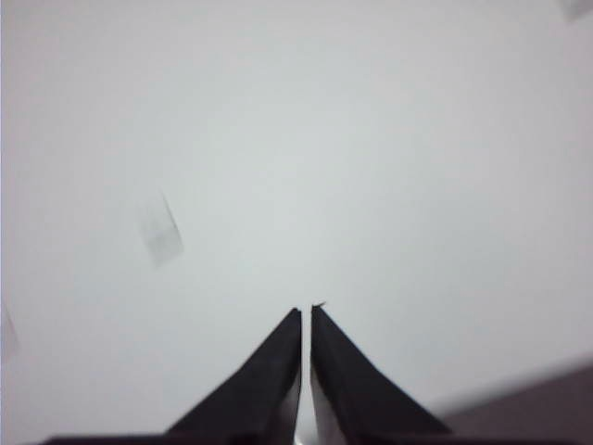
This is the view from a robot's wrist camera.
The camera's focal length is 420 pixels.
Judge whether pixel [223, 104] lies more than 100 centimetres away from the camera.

No.

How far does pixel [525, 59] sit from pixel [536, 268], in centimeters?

Roughly 35.0 centimetres.

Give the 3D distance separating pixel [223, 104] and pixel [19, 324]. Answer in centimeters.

Roughly 59.4 centimetres.

